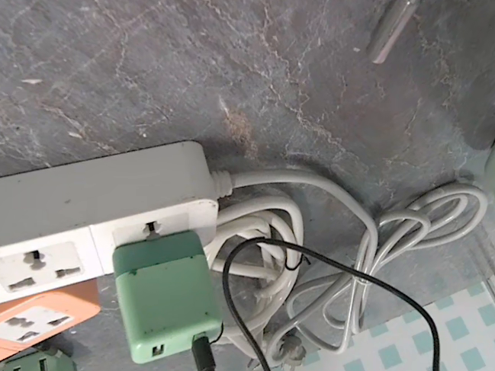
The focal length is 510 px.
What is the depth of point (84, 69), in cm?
18.6
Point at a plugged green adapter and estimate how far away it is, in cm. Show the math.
Pixel: (162, 270)
Edge pixels: (120, 307), (212, 284)
Apparent span = √((212 - 120)² + (307 - 284)²) = 95 px
Actual span ≈ 4.1 cm
Depth = focal length · actual span / apparent span = 510 · 4.1 / 95 = 22.0 cm
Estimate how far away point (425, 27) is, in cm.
23.8
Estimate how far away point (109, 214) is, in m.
0.218
